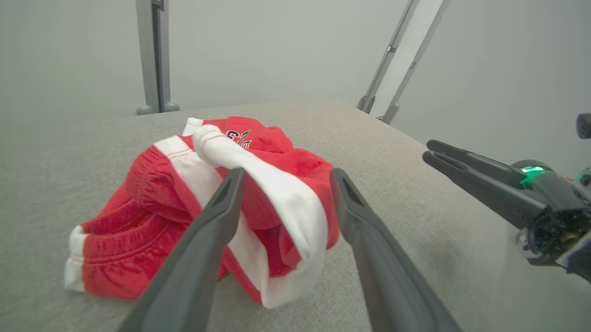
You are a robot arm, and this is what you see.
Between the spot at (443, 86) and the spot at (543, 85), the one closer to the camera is the spot at (543, 85).
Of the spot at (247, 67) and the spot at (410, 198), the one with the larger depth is the spot at (247, 67).
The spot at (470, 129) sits eighty-nine centimetres from the camera.
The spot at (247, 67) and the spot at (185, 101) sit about twenty-one centimetres from each other.
